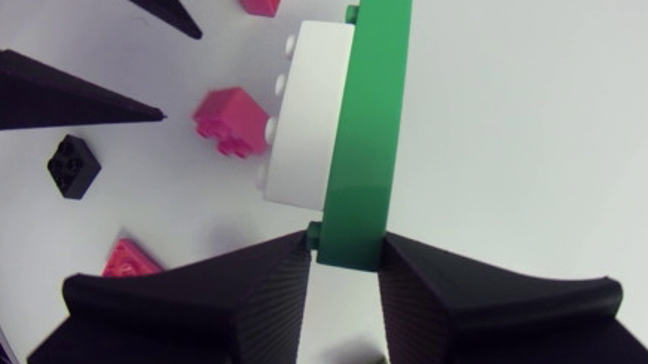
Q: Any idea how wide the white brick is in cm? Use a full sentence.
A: The breadth of the white brick is about 2.2 cm.
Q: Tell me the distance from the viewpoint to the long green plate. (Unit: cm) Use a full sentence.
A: The long green plate has a depth from the camera of 11.9 cm.
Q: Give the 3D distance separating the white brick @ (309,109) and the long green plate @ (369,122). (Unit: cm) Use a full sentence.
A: From the white brick to the long green plate it is 2.2 cm.
